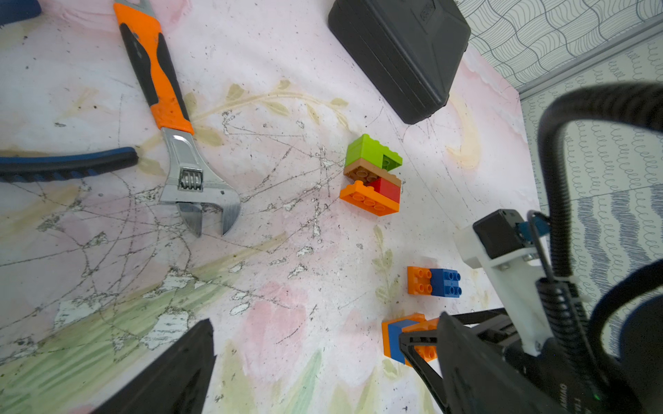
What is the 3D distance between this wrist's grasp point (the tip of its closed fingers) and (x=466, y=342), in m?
0.05

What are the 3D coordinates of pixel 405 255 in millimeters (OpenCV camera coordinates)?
(102, 65, 302)

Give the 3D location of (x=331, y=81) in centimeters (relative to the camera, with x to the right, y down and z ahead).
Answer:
(0.6, -14.3, 29.5)

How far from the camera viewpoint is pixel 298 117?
10.14 inches

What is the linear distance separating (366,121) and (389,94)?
2.31 inches

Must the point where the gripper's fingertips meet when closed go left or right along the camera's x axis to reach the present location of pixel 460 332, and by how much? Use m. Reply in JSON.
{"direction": "right", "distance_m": 0.047}

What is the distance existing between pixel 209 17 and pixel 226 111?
0.09m

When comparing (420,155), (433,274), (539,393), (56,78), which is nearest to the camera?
(539,393)

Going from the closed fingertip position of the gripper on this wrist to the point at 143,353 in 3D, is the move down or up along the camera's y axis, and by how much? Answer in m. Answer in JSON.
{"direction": "down", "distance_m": 0.044}

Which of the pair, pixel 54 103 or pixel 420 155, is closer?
pixel 54 103

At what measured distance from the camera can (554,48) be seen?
60.1 centimetres

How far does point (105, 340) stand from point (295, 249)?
14.0 cm

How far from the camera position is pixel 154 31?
0.18 meters

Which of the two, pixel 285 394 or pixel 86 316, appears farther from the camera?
pixel 285 394

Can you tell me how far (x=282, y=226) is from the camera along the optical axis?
222 millimetres

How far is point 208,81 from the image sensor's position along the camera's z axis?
0.21 meters

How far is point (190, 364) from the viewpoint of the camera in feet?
0.26

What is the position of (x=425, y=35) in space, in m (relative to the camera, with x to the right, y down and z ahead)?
(0.135, -0.212, 0.316)

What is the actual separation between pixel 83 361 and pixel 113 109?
0.16 metres

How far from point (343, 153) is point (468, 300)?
0.28 metres

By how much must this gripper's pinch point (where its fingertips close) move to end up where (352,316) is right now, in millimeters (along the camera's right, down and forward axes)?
(27, 62, 147)

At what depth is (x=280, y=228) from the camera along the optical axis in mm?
221

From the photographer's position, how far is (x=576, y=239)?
58.6 centimetres

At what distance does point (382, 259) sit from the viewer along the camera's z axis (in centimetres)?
28.0

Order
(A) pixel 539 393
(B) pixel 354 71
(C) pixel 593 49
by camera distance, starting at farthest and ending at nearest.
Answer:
1. (C) pixel 593 49
2. (B) pixel 354 71
3. (A) pixel 539 393

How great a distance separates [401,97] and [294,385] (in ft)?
1.11

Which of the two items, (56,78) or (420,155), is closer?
(56,78)
